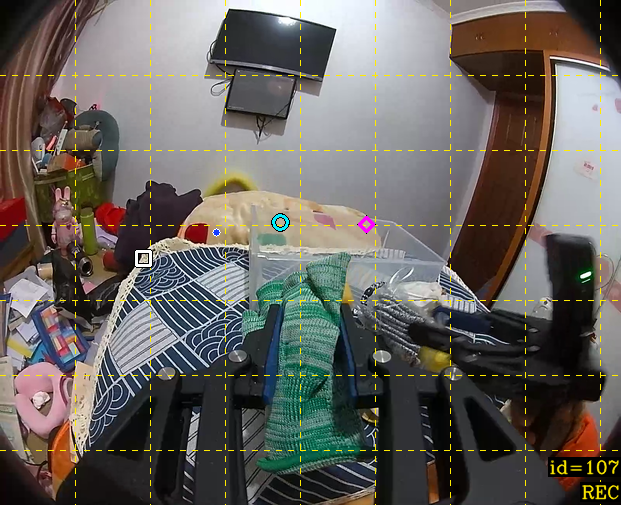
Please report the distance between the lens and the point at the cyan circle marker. About 375 mm.
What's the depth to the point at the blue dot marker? Roughly 637 mm.
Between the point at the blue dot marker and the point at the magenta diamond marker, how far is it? Approximately 428 mm.
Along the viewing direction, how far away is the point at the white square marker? It's about 316 mm away.
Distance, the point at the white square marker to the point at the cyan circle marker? Roughly 236 mm.
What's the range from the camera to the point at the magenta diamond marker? I'd say 418 mm.
